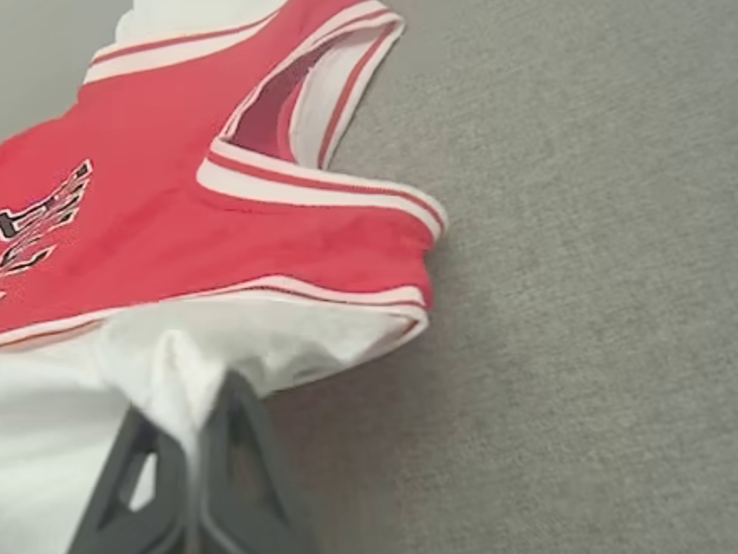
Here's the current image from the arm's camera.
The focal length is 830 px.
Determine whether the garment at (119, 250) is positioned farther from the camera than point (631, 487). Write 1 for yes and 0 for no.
1
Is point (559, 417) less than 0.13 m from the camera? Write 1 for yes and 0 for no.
0
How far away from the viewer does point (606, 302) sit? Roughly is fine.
0.23 m or so.
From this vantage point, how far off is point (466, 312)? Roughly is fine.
Around 0.24 m.
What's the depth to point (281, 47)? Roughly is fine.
About 0.35 m from the camera.
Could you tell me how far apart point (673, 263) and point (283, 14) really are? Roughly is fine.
About 0.22 m, straight-line.
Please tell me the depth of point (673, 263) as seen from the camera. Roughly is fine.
Maybe 0.23 m.
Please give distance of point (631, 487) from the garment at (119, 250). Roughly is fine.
Estimated: 0.18 m.
